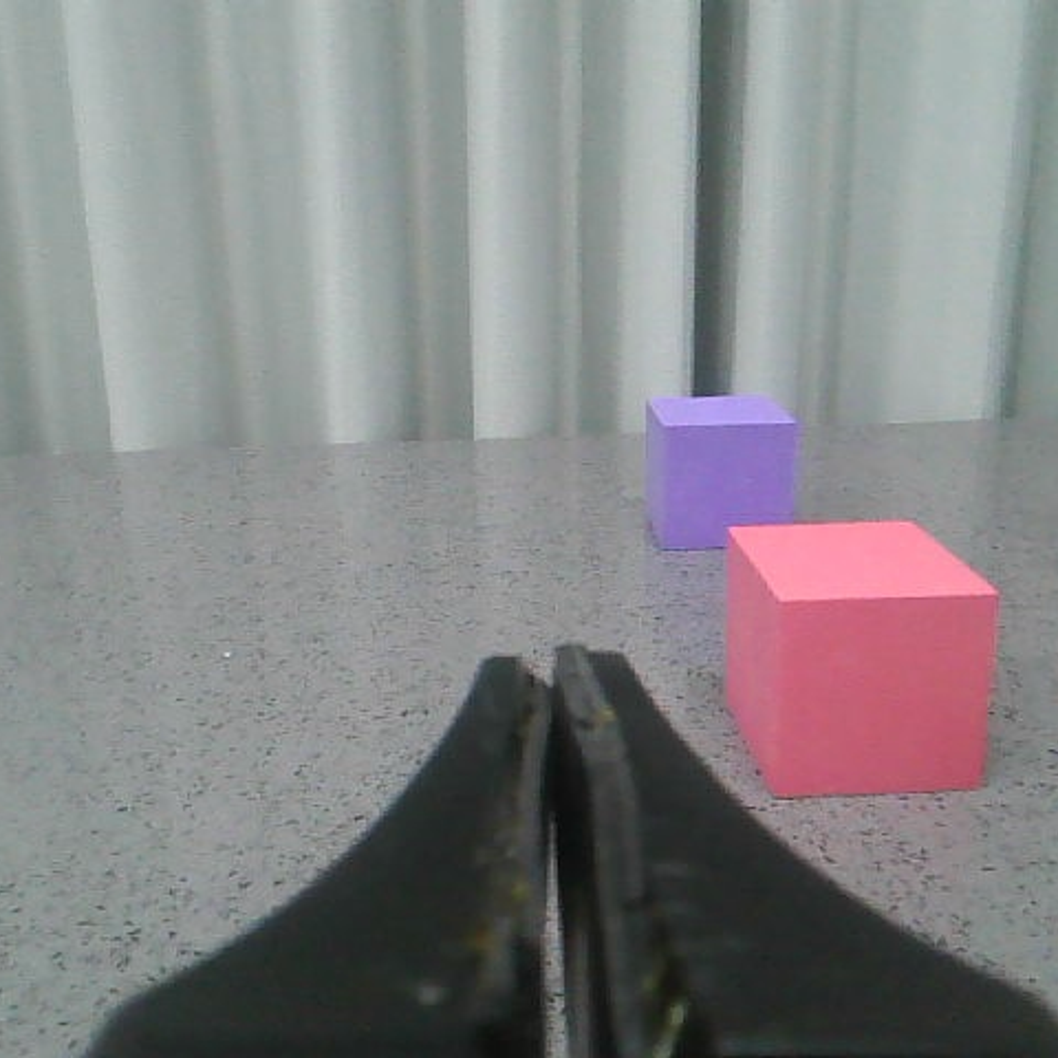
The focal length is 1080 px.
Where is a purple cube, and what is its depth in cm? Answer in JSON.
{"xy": [719, 452], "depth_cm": 49.5}
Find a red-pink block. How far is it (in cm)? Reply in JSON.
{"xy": [862, 629], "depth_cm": 29.4}
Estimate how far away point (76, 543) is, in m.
0.53
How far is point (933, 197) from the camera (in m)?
0.71
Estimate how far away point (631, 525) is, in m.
0.54
